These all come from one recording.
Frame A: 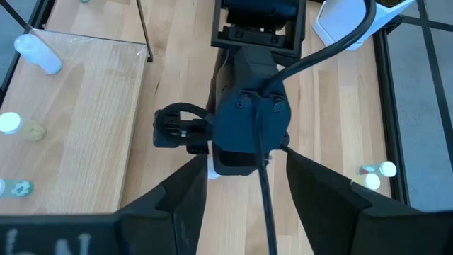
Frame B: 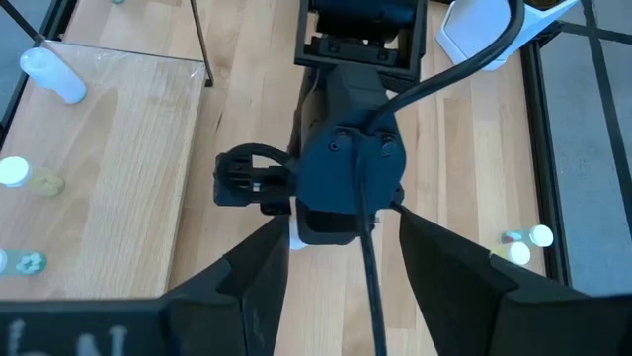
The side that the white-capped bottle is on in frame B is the left.
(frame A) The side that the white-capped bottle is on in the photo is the left.
